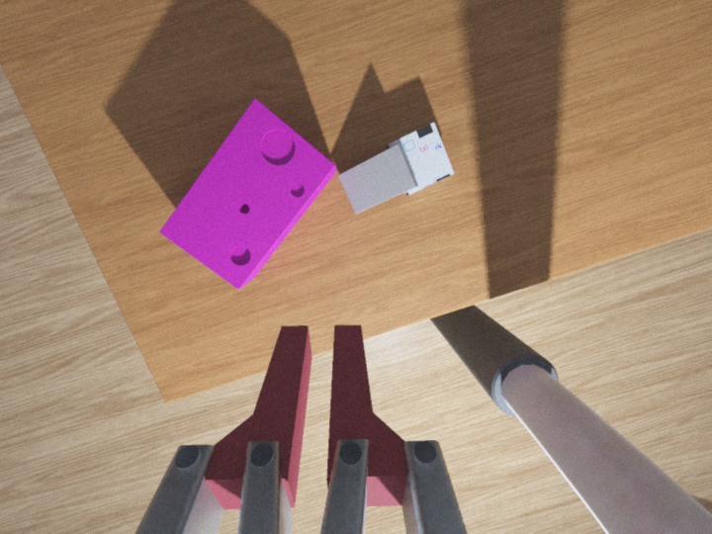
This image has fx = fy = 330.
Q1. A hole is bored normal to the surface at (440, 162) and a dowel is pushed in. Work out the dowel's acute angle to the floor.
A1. 90 deg.

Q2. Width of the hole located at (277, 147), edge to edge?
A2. 0.033 m.

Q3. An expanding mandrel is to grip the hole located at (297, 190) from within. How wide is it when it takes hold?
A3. 0.014 m.

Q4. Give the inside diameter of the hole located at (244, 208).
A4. 0.010 m.

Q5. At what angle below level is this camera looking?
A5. 79 deg.

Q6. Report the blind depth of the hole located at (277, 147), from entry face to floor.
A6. 0.003 m.

